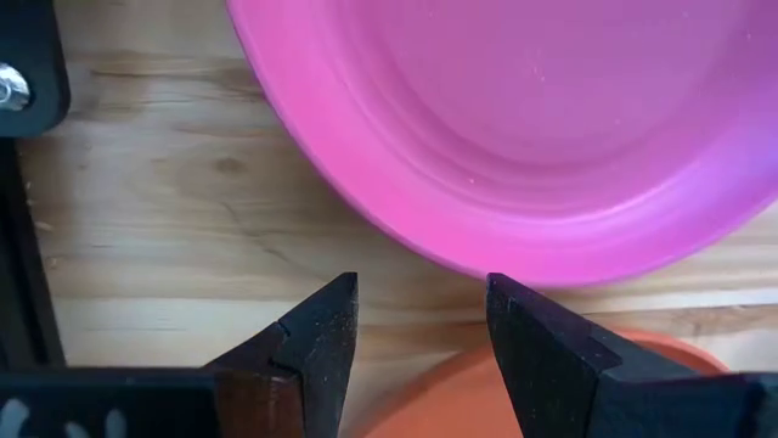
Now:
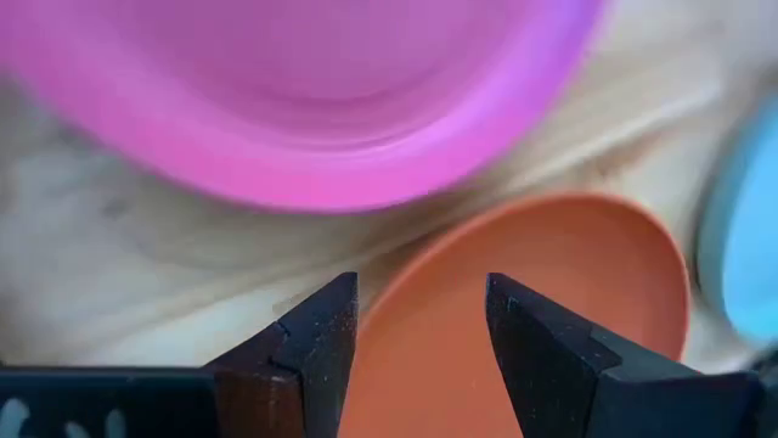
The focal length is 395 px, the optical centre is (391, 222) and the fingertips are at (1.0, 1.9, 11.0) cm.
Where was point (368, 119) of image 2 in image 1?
[505, 184]
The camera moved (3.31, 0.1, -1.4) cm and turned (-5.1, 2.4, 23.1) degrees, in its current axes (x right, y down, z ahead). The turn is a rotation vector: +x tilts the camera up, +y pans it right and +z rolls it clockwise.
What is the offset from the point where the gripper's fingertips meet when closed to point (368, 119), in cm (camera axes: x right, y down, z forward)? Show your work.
Match in image 1: (505, 184)
Lens distortion: small
With the camera's turn undone = (505, 184) rotated by (5.1, -2.4, -23.1) degrees = (458, 111)
Shift in x = 458 - 368 = 90 px
Pixels from centre = 458 - 391 = 67 px
Depth = (focal length * move right - pixels from centre * move ahead) / shift = (395 * 3.31 - 67 * (-1.4)) / 90 = (1307.45 - (-93.8)) / 90 = 1401.25 / 90 = 15.6 cm
Right of the camera = (x - centre x) * depth / focal length = (368 - 391) * 15.6 / 395 = -0.9 cm
Down from the camera = (y - centre y) * depth / focal length = (119 - 222) * 15.6 / 395 = -4.1 cm
Offset = (right, down, depth) - fingertips = (-0.9, -4.1, 15.6) - (1.0, 1.9, 11.0) = (-1.9, -6.0, 4.6) cm
Between the fingers? no
